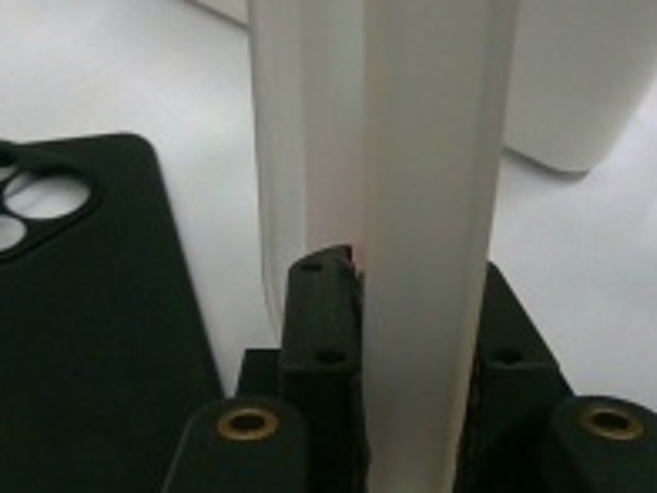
(1) Is the distance from the camera to the black phone case located at column 62, row 337 smaller than the distance from the camera to the pale strip located at column 397, row 186?
Solution: no
(2) Between the black phone case located at column 62, row 337 and the pale strip located at column 397, row 186, what's the distance? Use centimetres. No need to be exact.
Solution: 18
(3) Could you check if the spot at column 618, row 132 is closer to the camera than 60 cm?
Solution: yes
(4) Checking: how far is the spot at column 615, row 162 from my camera right now? Use centimetres. No need to be exact.
Solution: 33
(5) i need the depth for the spot at column 8, row 189
Use centimetres. No need to be exact.
Solution: 26
(6) How far off is the spot at column 594, row 189 from the spot at column 474, row 196? Use centimetres. No need to be exact.
Solution: 28
